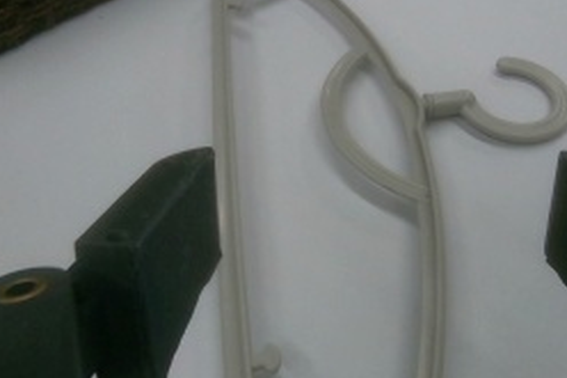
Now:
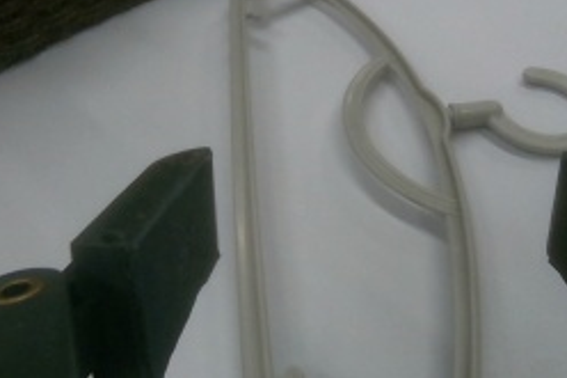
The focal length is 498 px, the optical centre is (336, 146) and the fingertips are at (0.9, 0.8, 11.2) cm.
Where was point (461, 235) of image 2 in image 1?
[431, 221]
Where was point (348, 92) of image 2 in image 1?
[327, 82]
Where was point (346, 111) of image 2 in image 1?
[325, 100]
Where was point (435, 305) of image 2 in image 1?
[405, 287]
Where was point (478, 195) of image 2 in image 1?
[449, 182]
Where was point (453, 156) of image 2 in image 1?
[426, 145]
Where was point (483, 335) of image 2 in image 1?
[449, 315]
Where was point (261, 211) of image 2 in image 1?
[242, 199]
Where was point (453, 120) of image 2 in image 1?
[427, 109]
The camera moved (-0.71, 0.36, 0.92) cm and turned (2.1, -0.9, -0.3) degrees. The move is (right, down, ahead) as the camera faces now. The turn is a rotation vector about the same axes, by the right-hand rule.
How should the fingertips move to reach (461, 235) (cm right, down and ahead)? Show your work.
Same point in image 1: (431, 221)
Lens distortion: small
With the camera's turn undone = (431, 221) rotated by (-2.1, 0.9, 0.3) degrees = (439, 241)
Parallax in x = 439 - 461 = -22 px
Pixels from centre = 439 - 336 = 103 px
Depth = (focal length * move right - pixels from centre * move ahead) / parallax = (498 * (-0.71) - 103 * 0.92) / (-22) = (-353.58 - 94.76) / (-22) = -448.34 / (-22) = 20.4 cm
Right of the camera = (x - centre x) * depth / focal length = (461 - 336) * 20.4 / 498 = 5.1 cm
Down from the camera = (y - centre y) * depth / focal length = (235 - 146) * 20.4 / 498 = 3.6 cm
From the fingertips = (right, down, depth) - fingertips = (5.1, 3.6, 20.4) - (0.9, 0.8, 11.2) = (4.2, 2.8, 9.2) cm
Between the fingers? no
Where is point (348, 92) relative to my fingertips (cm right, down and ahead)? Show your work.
Same point in image 1: (327, 82)
Lens distortion: small
With the camera's turn undone = (327, 82) rotated by (-2.1, 0.9, 0.3) degrees = (335, 100)
Parallax in x = 335 - 348 = -13 px
Pixels from centre = 335 - 336 = -1 px
Depth = (focal length * move right - pixels from centre * move ahead) / parallax = (498 * (-0.71) - (-1) * 0.92) / (-13) = (-353.58 - (-0.92)) / (-13) = -352.66 / (-13) = 27.1 cm
Right of the camera = (x - centre x) * depth / focal length = (348 - 336) * 27.1 / 498 = 0.7 cm
Down from the camera = (y - centre y) * depth / focal length = (92 - 146) * 27.1 / 498 = -2.9 cm
From the fingertips = (right, down, depth) - fingertips = (0.7, -2.9, 27.1) - (0.9, 0.8, 11.2) = (-0.2, -3.7, 15.9) cm
Between the fingers? no
